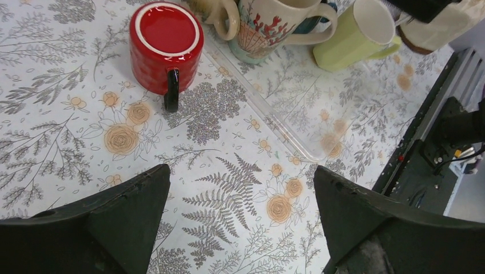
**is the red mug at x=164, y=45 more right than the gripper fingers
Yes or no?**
no

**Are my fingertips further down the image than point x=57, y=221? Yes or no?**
no

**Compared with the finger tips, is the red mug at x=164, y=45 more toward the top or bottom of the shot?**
top

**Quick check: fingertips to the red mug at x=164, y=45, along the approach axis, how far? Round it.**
17 cm

